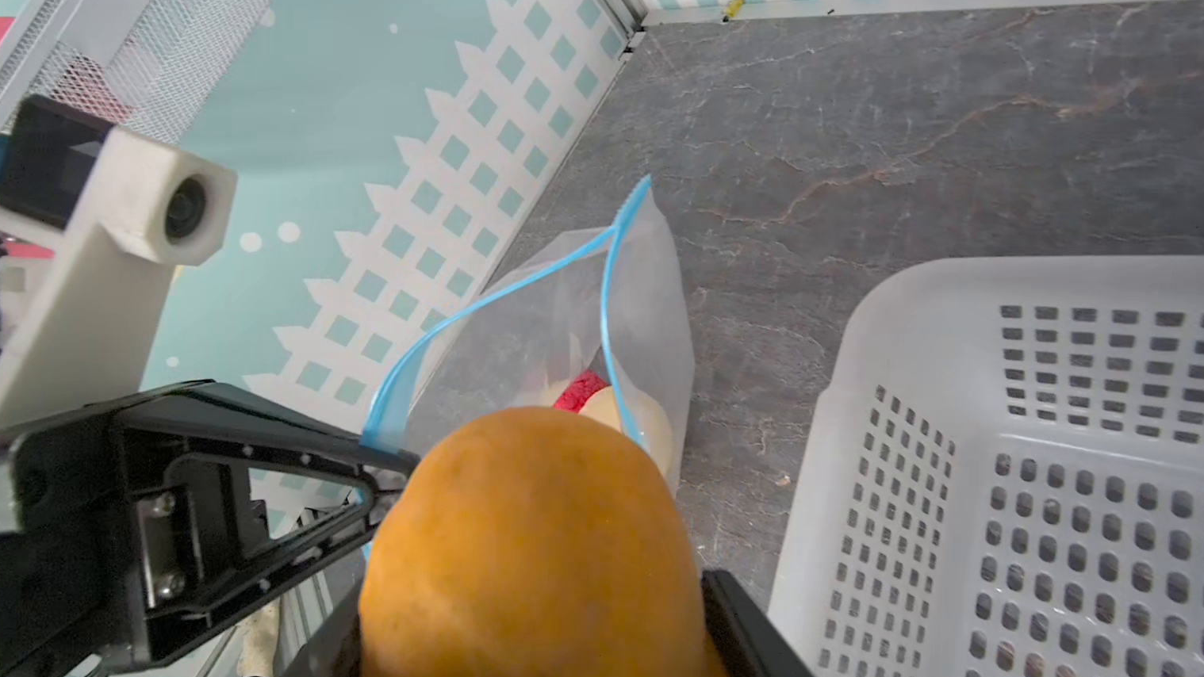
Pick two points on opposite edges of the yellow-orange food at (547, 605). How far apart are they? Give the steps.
Physical span ~ 4.8 cm
Edge pixels: (360, 605), (701, 605)
Span in pixels = 701 - 360 = 341 px
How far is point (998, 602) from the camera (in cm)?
24.4
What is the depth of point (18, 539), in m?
0.12
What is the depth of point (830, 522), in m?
0.22
